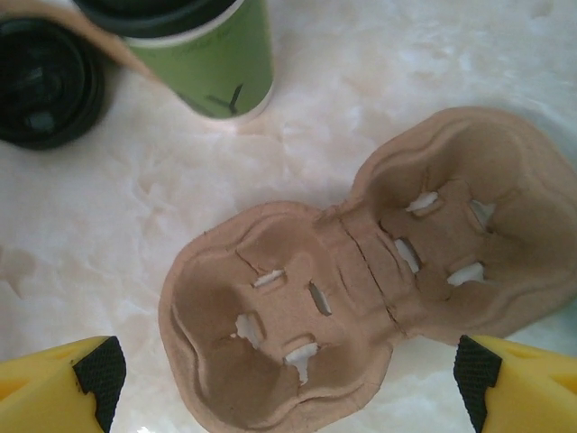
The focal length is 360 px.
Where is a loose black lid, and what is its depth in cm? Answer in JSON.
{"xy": [41, 81], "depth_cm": 25.1}
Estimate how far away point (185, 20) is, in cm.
14.0
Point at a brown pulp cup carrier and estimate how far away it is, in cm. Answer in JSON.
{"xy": [361, 289], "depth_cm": 16.6}
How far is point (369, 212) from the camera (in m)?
0.19
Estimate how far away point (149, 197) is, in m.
0.24
